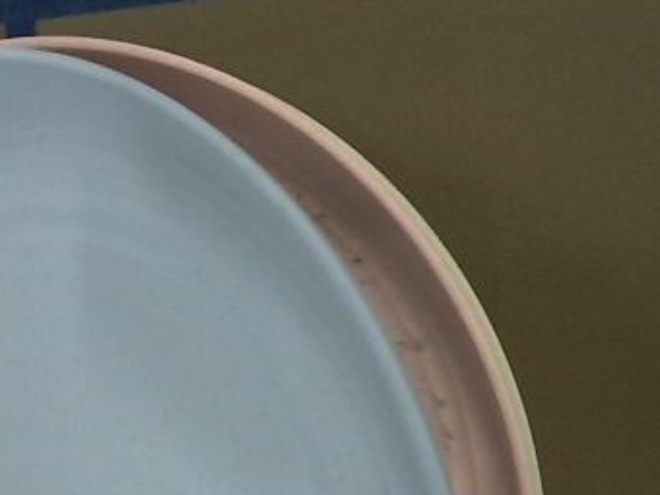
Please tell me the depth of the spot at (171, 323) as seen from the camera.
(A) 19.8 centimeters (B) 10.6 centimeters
A
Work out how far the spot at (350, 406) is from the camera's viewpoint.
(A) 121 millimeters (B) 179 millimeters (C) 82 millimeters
B
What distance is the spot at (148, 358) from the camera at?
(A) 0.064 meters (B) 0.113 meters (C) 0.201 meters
C
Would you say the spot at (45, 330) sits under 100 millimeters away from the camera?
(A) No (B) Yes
A
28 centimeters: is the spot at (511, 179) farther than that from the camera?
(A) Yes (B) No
B
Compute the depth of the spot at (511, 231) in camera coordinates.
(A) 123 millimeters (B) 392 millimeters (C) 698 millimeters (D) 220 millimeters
D
